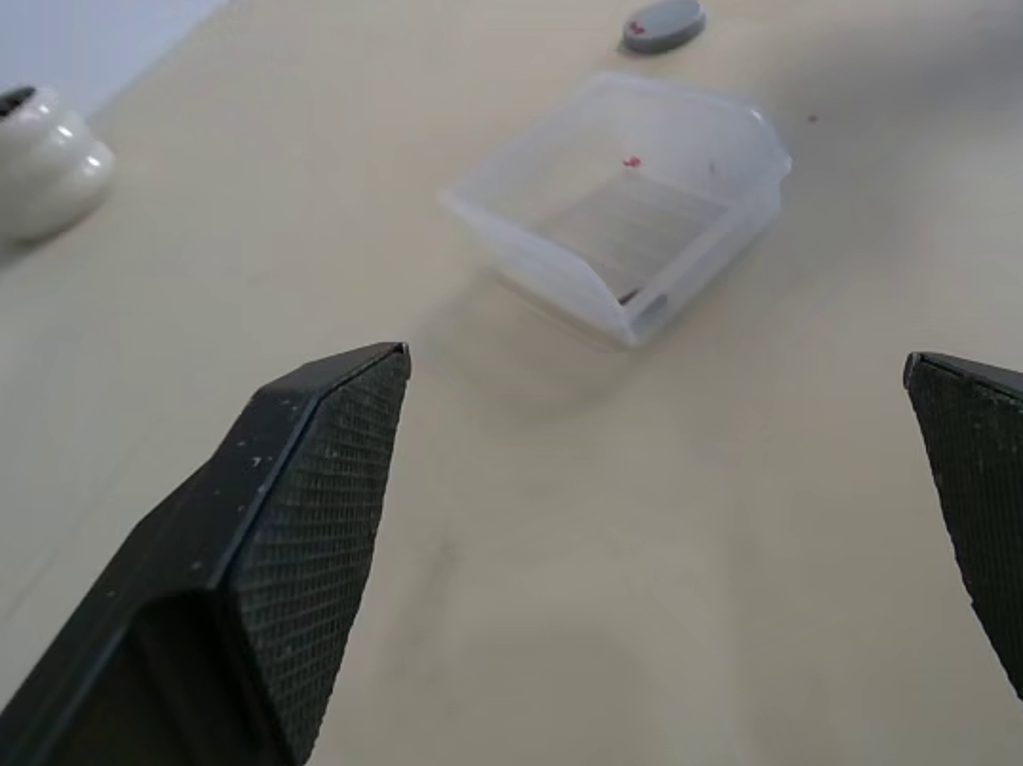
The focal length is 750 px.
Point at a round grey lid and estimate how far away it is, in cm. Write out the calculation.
Pixel: (664, 27)
Opposite edges: (625, 39), (704, 12)
Apparent size = sqrt((704 - 625)^2 + (39 - 12)^2) = 83 px
True size ≈ 5.2 cm
Depth = focal length * true size / apparent size = 750 * 5.2 / 83 = 47.0 cm
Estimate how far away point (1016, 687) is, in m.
0.075
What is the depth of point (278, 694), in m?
0.063
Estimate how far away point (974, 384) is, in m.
0.086
